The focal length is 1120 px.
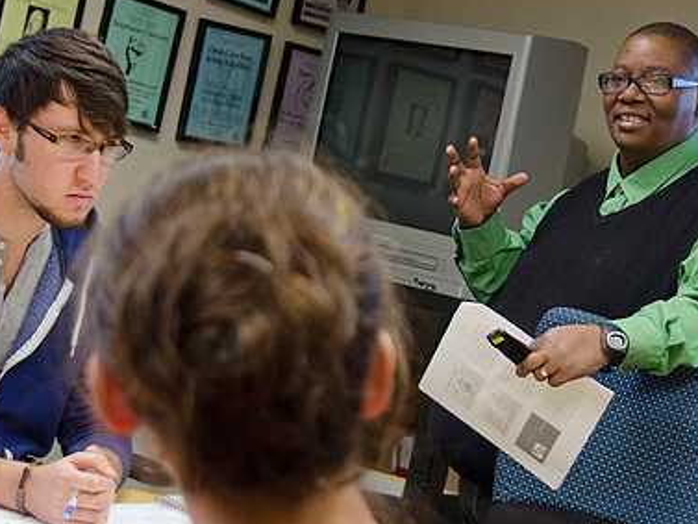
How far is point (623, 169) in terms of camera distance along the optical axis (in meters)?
2.57

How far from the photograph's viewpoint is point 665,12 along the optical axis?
354 cm

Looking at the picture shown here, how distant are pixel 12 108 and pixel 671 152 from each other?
1430 millimetres

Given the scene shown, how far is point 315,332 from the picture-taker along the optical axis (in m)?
0.52

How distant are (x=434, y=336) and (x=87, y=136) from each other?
1234mm

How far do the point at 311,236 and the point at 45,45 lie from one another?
4.62ft

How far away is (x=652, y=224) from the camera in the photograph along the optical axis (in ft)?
7.79

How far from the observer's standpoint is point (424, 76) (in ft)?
11.4

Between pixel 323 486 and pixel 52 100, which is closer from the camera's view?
pixel 323 486

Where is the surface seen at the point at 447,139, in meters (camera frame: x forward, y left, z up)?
(3.43, -0.30, 0.38)

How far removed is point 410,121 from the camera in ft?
11.5

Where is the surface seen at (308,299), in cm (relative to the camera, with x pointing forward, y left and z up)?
(52, 2, -2)

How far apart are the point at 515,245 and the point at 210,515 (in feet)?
7.19

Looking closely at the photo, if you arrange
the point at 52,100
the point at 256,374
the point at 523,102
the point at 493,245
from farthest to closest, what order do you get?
the point at 523,102
the point at 493,245
the point at 52,100
the point at 256,374

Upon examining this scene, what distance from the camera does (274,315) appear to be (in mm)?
508

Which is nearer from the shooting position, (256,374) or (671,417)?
(256,374)

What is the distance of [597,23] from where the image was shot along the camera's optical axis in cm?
371

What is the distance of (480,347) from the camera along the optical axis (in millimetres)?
1892

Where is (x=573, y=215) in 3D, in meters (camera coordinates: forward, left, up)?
(2.57, -0.51, 0.11)

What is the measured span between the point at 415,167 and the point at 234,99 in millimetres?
760

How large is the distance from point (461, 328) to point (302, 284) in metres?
1.39

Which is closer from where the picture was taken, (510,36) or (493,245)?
(493,245)

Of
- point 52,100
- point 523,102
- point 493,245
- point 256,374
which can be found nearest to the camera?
point 256,374
